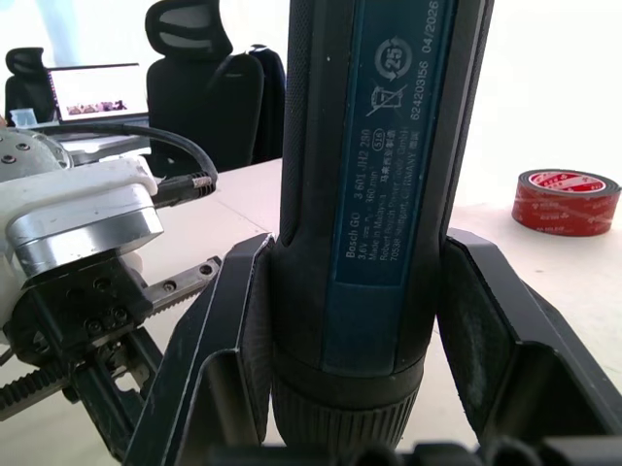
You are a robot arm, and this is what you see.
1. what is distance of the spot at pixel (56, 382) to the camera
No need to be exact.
I'd estimate 5 in.
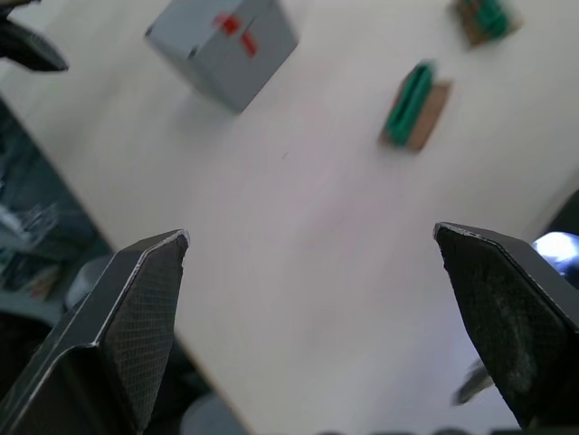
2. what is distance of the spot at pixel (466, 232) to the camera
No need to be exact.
I'd estimate 3 in.
